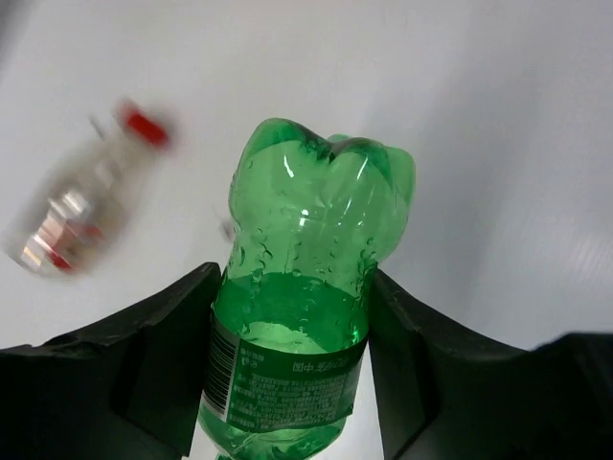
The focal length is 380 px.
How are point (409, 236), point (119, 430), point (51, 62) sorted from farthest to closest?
point (51, 62) > point (409, 236) > point (119, 430)

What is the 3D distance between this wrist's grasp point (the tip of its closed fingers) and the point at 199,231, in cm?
18.4

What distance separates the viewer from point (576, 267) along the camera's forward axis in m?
0.252

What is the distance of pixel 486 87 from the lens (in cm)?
28.0

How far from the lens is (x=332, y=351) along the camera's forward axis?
11.6 centimetres

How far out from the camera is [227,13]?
0.335 metres

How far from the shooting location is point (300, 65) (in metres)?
0.313

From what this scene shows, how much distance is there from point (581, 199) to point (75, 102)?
436 millimetres

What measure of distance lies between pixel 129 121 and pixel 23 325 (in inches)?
8.29

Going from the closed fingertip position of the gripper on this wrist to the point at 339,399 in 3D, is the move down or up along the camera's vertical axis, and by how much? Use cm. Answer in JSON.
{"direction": "down", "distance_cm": 3.7}

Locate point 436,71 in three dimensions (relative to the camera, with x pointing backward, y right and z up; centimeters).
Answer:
(-28.9, 10.0, 12.5)

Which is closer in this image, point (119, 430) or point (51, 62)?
point (119, 430)

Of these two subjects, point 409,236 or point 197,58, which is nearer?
point 409,236

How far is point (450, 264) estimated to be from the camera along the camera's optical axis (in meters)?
0.269

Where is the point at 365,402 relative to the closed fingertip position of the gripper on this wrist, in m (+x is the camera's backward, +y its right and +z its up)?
(-0.120, 0.048, -0.104)

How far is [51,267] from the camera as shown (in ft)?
0.932

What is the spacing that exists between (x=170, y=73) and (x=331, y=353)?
316 millimetres

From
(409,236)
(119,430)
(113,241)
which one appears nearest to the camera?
(119,430)

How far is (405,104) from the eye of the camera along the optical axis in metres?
0.291

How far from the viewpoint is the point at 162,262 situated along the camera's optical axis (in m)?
0.316

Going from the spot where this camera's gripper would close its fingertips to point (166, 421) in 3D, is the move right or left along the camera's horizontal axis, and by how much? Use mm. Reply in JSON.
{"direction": "left", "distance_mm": 30}

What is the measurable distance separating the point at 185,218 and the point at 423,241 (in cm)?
19.3

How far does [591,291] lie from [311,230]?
9.20 inches

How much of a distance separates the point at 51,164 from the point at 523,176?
407mm

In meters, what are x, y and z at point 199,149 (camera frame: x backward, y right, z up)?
(-0.323, -0.092, 0.073)

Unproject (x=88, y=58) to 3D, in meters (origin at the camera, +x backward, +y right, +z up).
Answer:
(-0.360, -0.211, 0.169)

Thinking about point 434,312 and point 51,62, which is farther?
point 51,62
